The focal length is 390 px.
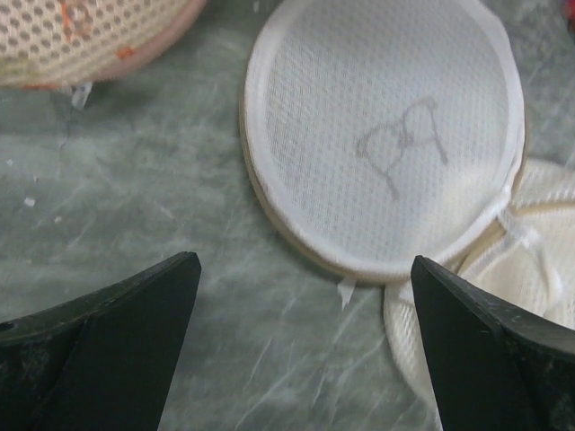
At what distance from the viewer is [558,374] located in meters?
0.056

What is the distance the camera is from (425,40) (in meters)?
0.193

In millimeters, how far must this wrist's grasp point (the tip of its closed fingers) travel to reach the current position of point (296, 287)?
54

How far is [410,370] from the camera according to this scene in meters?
0.218

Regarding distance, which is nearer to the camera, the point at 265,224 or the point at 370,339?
the point at 265,224

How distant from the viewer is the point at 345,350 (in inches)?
8.52

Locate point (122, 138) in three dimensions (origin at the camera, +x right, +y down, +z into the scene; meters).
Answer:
(-0.066, -0.031, 0.161)

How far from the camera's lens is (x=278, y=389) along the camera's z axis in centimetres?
20.3

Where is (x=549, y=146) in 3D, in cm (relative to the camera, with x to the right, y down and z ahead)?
(18.8, -4.9, 26.2)

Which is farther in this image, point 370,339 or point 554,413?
point 370,339

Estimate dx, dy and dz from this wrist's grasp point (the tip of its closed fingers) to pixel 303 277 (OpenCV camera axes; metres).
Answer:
(0.002, 0.013, 0.051)

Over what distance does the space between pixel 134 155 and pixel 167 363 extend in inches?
3.31

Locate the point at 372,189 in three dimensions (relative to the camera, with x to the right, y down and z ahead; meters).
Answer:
(0.044, -0.014, 0.198)

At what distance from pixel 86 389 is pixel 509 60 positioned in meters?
0.231

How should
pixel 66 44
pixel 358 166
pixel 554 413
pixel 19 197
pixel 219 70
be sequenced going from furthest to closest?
pixel 358 166, pixel 219 70, pixel 19 197, pixel 66 44, pixel 554 413

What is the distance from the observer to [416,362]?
210 millimetres

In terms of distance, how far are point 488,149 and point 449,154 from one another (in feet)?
0.082

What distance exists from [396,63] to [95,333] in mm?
177

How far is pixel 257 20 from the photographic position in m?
0.174

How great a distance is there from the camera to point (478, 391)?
0.277ft

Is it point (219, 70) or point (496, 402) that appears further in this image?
point (219, 70)

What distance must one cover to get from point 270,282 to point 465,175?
12.0 cm

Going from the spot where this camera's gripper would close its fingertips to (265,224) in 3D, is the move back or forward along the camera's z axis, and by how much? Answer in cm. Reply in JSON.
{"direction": "forward", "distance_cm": 4.0}

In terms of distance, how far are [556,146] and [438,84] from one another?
0.441 feet

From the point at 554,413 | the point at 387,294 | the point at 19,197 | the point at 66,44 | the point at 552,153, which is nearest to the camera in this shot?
the point at 554,413

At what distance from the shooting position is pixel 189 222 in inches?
6.91

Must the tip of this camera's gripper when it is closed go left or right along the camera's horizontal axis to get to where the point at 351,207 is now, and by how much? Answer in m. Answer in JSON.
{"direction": "right", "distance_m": 0.026}
